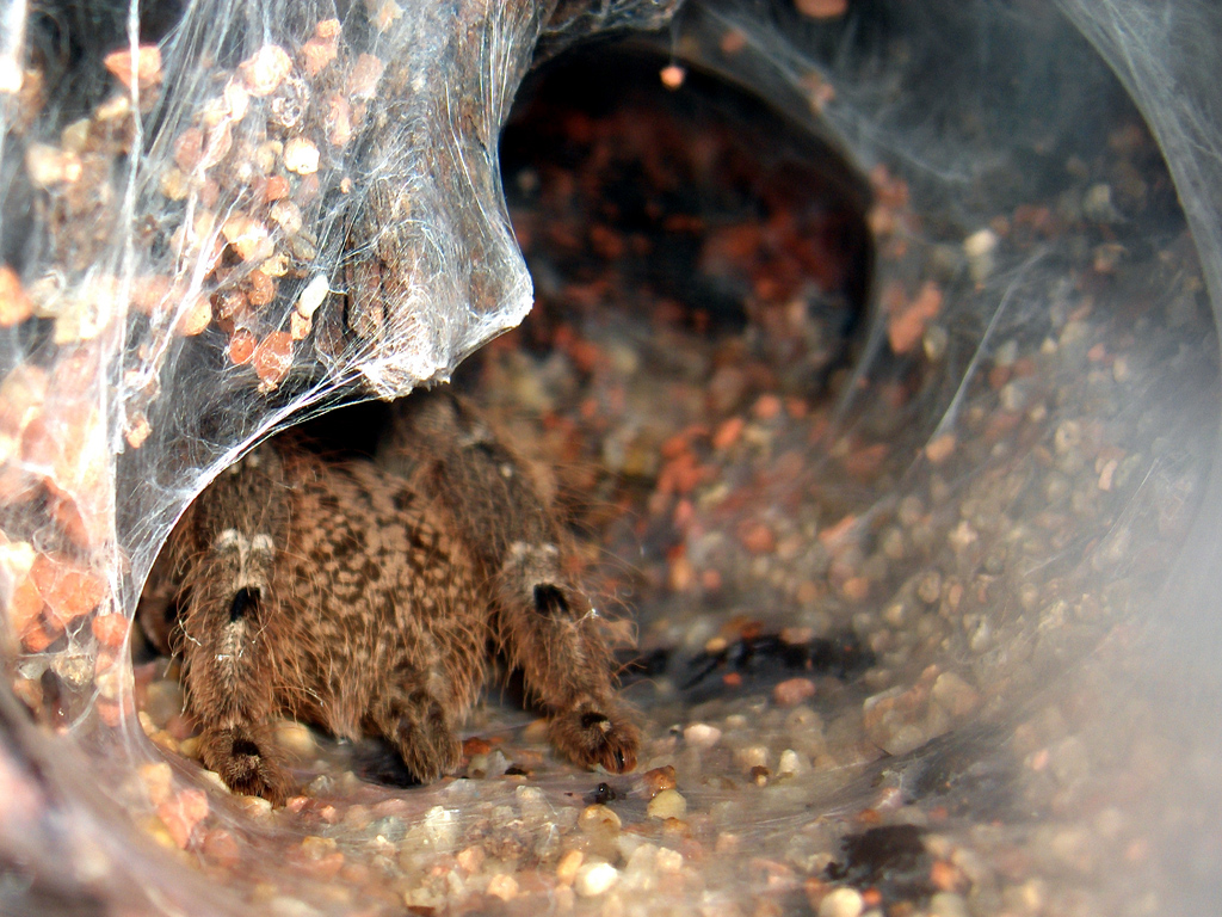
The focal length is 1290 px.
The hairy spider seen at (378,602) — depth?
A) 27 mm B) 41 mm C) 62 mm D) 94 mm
D)
